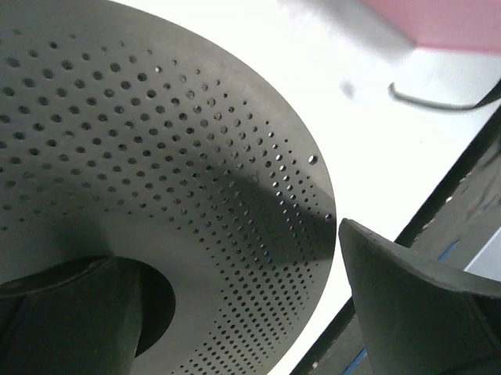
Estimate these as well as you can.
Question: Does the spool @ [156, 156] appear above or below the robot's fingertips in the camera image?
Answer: above

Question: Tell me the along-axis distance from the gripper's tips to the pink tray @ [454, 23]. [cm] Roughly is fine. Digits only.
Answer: 7

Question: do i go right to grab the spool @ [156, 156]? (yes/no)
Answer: no

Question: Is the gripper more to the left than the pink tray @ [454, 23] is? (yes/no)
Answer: yes

